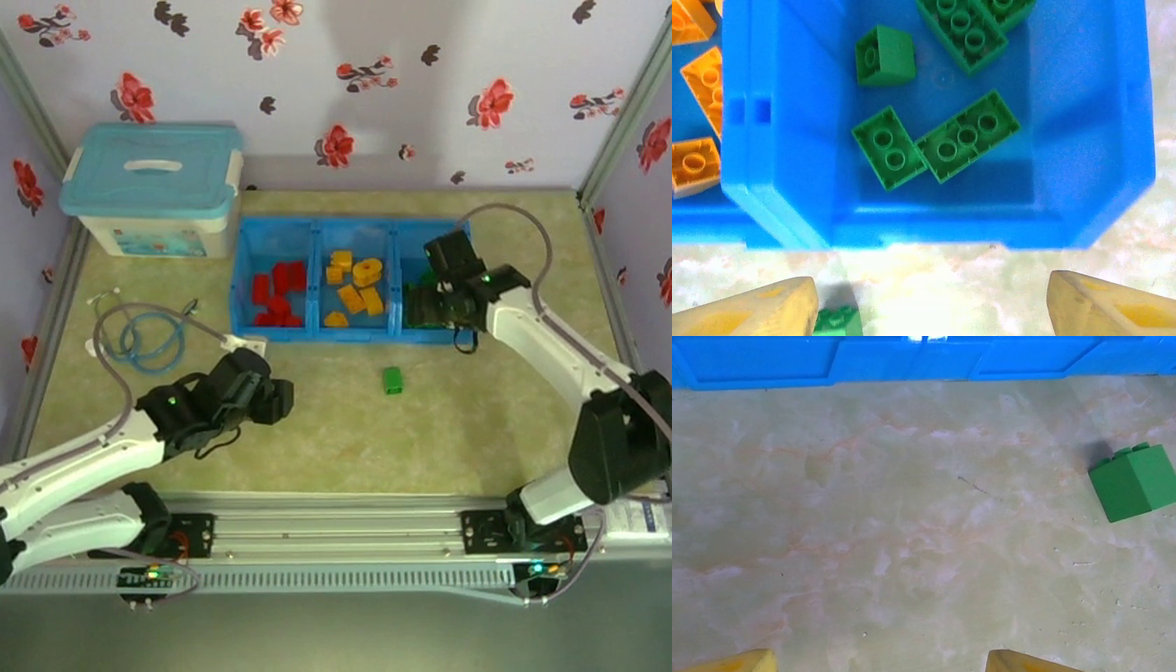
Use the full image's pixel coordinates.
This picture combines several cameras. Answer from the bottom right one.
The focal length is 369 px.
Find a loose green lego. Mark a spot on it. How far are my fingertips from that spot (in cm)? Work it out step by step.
Where the fingertips would meet: at (880, 645), depth ≈ 9.5 cm
Loose green lego: at (1132, 482), depth ≈ 22.8 cm
Forward = object depth - fingertip depth = 22.8 - 9.5 = 13.3 cm
Right of the fingertips ≈ 15.9 cm
Down from the fingertips ≈ -6.0 cm
Straight-line distance = √(forward² + right² + down²) = √(13.3² + 15.9² + (-6.0)²) = 21.6 cm
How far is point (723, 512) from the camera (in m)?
0.19
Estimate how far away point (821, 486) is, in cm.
20.9
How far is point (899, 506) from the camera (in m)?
0.22
